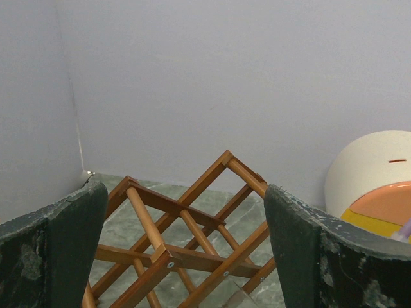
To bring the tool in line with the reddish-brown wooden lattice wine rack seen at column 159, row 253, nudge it left.
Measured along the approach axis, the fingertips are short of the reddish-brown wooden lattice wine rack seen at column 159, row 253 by 15 mm.
